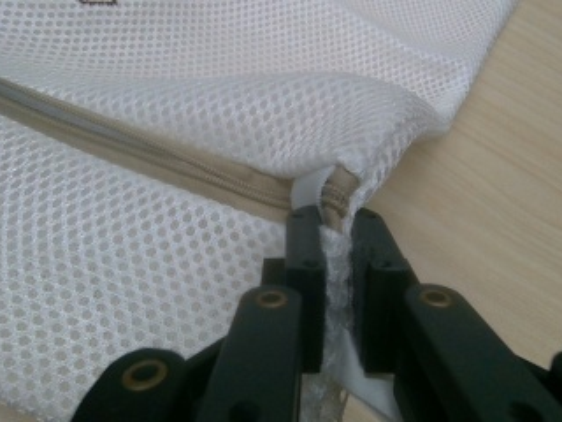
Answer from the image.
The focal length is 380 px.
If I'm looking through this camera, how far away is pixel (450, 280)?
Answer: 182 mm
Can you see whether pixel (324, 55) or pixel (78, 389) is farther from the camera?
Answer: Pixel (324, 55)
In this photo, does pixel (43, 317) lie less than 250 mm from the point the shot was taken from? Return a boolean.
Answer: True
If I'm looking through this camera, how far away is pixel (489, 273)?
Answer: 185 mm
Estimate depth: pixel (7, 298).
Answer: 124 mm
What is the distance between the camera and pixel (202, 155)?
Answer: 160 mm
